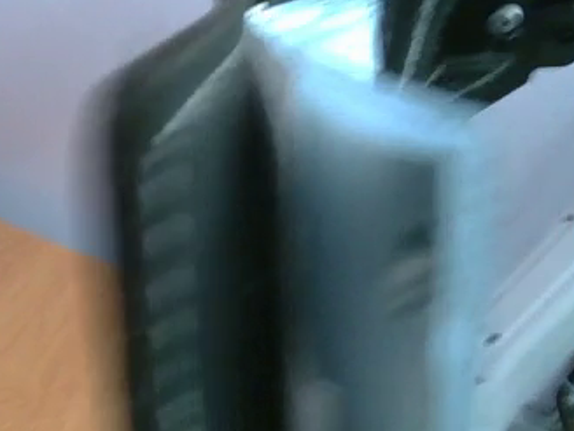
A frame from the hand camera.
Question: In this picture, how far from the camera is the point at [496, 56]? [centimetres] Format: JSON
Answer: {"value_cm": 18}

Question: What distance is there between the point at [513, 70] and the point at [546, 107]? [centimetres] Format: JSON
Answer: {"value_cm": 56}

Question: Find the distance between the point at [546, 107] and the camera. [centimetres] Format: JSON
Answer: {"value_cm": 70}

Question: I'm trying to figure out if the point at [53, 247] or the point at [567, 251] is closer to the camera. Which? Format: JSON
Answer: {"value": "point at [567, 251]"}

Question: Depth-wise, which is further back, the point at [513, 70] or the point at [14, 414]? Format: JSON
Answer: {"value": "point at [14, 414]"}

Question: Given 23 centimetres, is the point at [58, 416] nearer the camera than that? Format: JSON
Answer: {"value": false}

